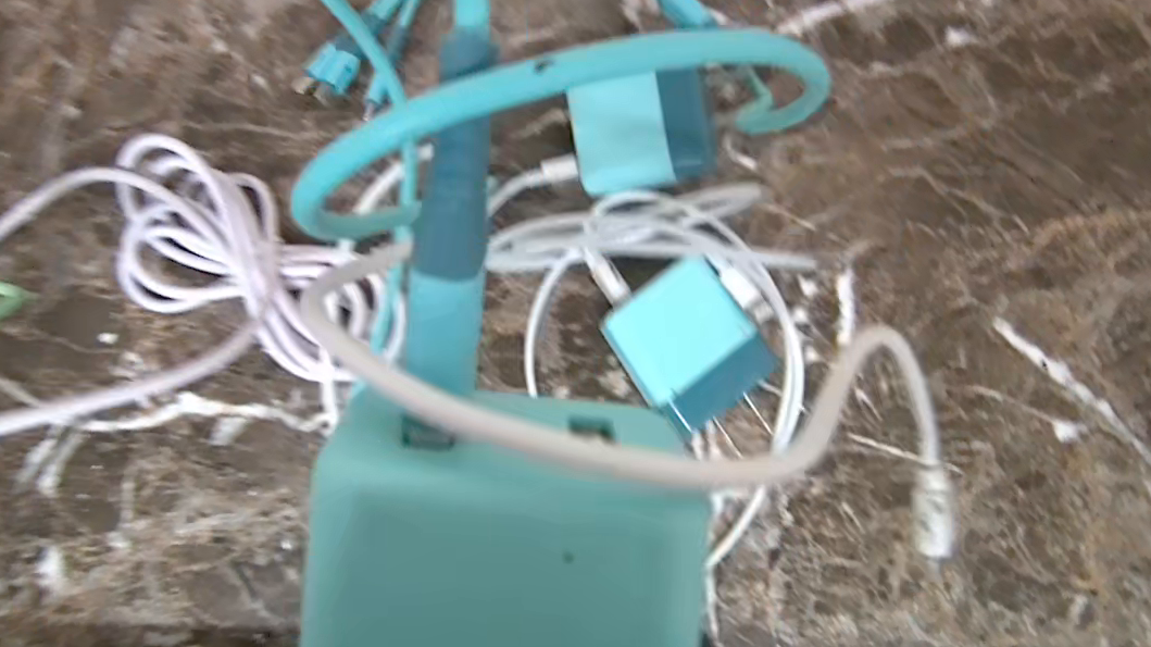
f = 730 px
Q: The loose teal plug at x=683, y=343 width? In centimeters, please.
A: It measures about 4.2 cm.
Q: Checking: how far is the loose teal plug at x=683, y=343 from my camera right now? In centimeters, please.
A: 24.0 cm, roughly.
